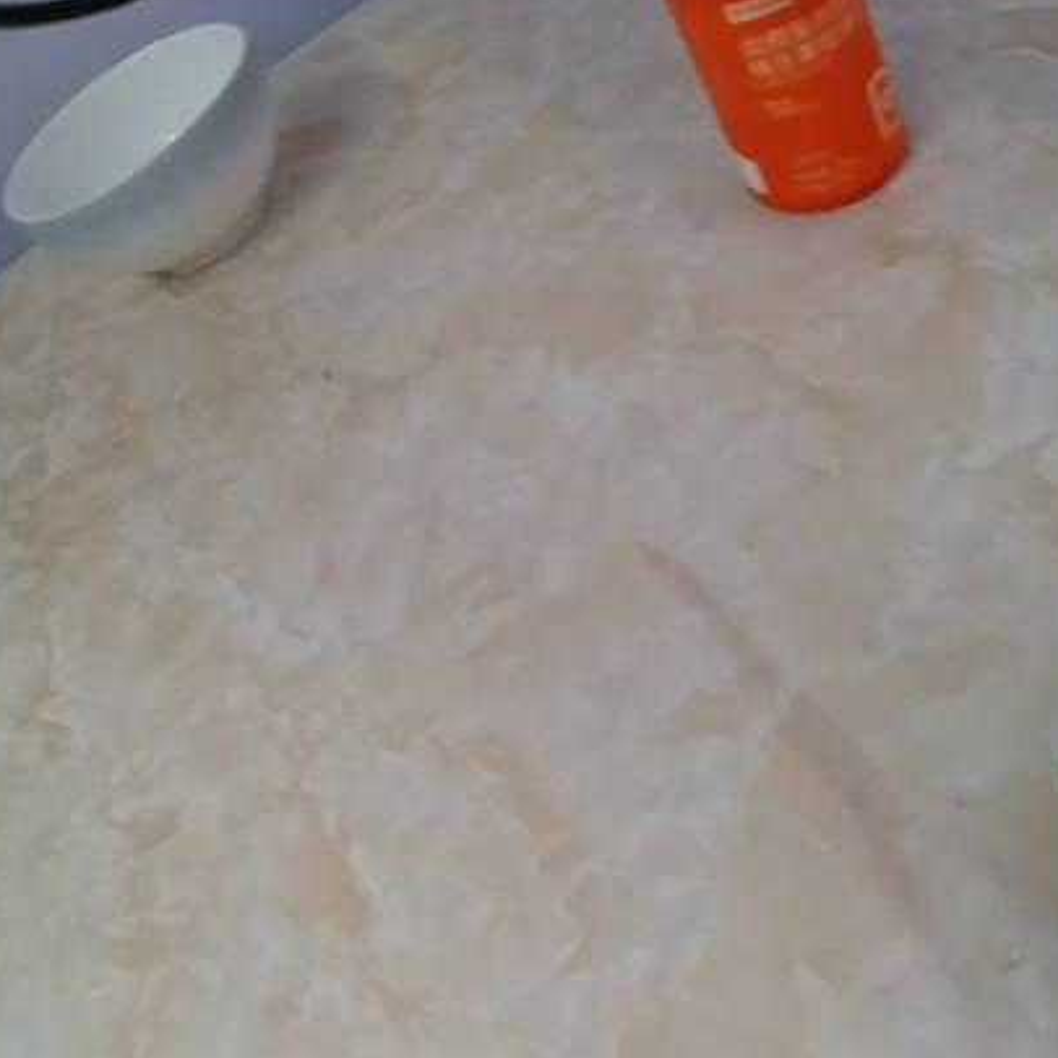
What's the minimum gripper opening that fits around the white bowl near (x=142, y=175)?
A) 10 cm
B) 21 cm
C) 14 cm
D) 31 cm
A

